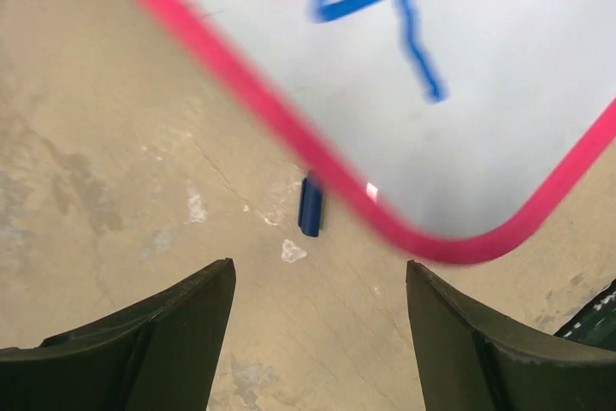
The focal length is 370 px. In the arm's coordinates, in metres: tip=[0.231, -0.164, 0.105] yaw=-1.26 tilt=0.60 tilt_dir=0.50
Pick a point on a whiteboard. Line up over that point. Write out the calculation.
Whiteboard: at (448, 104)
Where the gripper would land: (341, 210)
Error right in the picture ~ 0.062 m
Error up in the picture ~ 0.065 m
Picture right, in the arm's axes = (cos(yaw), sin(yaw)) = (cos(-1.26), sin(-1.26)) = (0.306, -0.952)
Picture up, in the arm's axes = (-sin(yaw), cos(yaw)) = (0.952, 0.306)
Move = error right * picture right + error up * picture up = 0.062 * (0.306, -0.952) + 0.065 * (0.952, 0.306) = (0.081, -0.039) m
Goal = tip + move = (0.231, -0.164) + (0.081, -0.039) = (0.312, -0.203) m
Distance to move = sqrt(0.081**2 + (-0.039)**2) = 0.090 m
Lined up before the move (within 0.02 m)? 0.090 >= 0.02, so no
